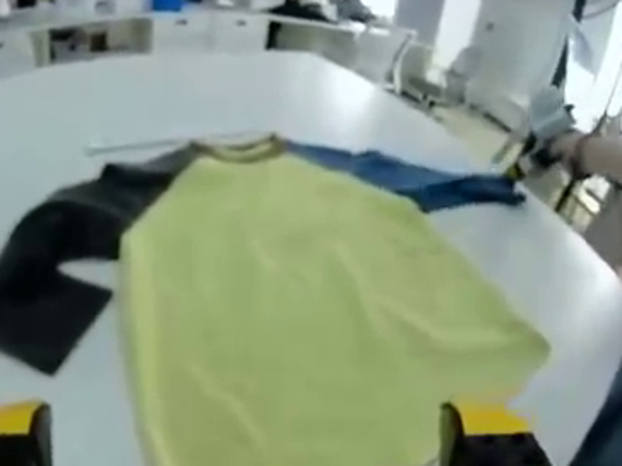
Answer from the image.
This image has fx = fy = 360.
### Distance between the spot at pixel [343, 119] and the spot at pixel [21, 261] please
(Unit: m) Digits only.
0.577

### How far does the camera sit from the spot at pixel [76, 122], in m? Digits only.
0.466

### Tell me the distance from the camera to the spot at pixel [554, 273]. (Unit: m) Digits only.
0.430

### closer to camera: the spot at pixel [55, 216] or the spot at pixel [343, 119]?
spot at pixel [55, 216]

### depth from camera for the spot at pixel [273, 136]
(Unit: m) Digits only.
0.515

